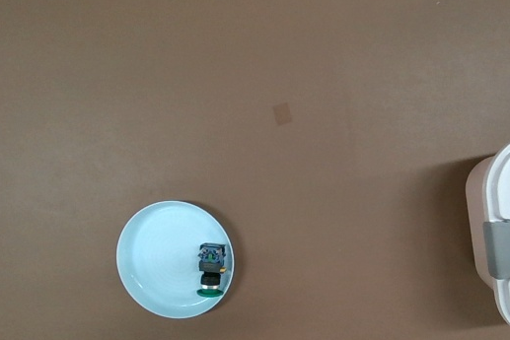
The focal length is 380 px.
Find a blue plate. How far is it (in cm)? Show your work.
Location: (162, 238)
Endpoints: (175, 201), (175, 317)
Apparent size = 317 - 201 = 116 px
Real size: about 18.4 cm
Depth = focal length * real size / apparent size = 380 * 18.4 / 116 = 60.3 cm
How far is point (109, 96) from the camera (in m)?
0.579
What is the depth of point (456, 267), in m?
0.578
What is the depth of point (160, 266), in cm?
60.7
